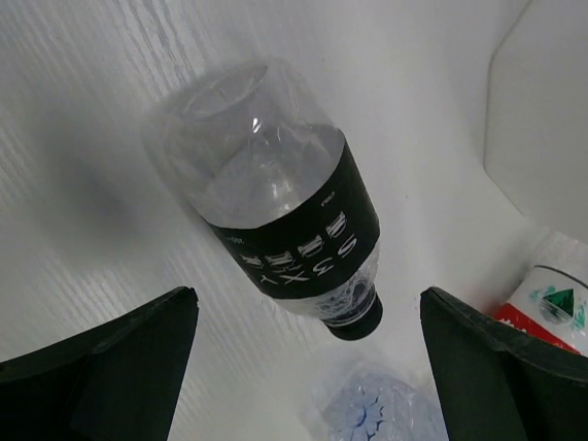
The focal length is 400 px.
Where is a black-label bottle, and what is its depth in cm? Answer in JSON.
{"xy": [275, 201], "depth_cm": 13.5}
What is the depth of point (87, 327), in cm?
17.5
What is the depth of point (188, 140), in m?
0.163
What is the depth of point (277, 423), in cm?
24.6
